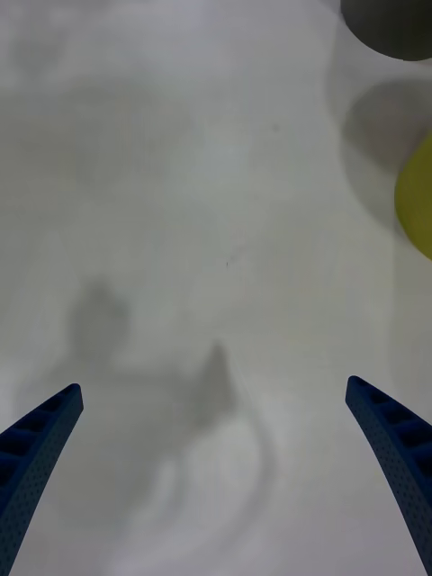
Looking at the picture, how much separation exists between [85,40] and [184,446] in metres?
0.443

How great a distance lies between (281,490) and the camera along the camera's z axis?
0.301 metres

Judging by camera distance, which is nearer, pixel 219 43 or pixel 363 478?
pixel 363 478

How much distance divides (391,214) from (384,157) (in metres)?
0.071

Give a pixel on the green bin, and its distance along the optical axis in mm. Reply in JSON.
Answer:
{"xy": [416, 208], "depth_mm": 351}

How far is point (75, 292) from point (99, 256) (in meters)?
0.040

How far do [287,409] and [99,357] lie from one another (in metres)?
0.174

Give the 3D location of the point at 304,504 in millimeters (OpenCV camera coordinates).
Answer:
(79, 183, 300)

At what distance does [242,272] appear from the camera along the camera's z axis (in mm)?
345

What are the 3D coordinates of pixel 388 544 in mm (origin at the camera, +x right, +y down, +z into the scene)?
(151, 218, 300)

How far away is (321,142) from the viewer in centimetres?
39.3

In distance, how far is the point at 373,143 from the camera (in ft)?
1.308

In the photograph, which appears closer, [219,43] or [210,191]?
[210,191]

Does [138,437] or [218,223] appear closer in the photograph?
[138,437]

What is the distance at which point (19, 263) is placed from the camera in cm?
32.8

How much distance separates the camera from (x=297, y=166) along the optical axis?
0.382 metres

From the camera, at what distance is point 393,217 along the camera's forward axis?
377mm

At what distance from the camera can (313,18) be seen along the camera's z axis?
0.438 metres
